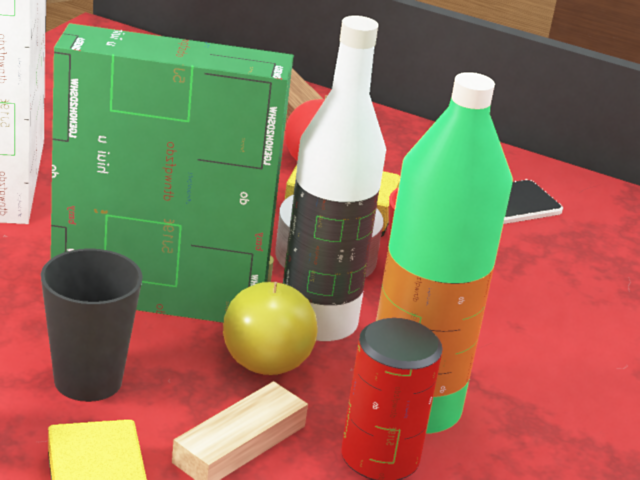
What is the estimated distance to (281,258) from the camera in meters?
1.36

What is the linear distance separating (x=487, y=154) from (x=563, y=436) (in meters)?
0.29

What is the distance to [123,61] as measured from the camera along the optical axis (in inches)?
44.70

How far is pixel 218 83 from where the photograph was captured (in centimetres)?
113.9

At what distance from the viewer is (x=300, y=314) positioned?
3.845 feet

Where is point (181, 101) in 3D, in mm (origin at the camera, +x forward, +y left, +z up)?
(1150, 117, 117)

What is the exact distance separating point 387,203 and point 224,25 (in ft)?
1.65

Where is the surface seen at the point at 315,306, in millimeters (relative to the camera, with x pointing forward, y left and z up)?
(1239, 4, -61)

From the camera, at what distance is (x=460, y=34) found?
165.8 centimetres

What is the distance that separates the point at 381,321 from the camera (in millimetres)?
1080

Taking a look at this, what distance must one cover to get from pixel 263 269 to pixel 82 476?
28.8 cm

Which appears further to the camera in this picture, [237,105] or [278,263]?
[278,263]

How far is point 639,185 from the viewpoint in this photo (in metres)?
1.64

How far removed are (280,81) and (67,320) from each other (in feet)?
0.87

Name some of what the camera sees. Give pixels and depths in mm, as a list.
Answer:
- block [239, 433]: 1095 mm
- bottle [449, 237]: 1057 mm

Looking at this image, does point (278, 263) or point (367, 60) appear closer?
point (367, 60)

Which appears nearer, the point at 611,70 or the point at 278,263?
the point at 278,263

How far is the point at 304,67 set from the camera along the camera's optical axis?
1.78 meters
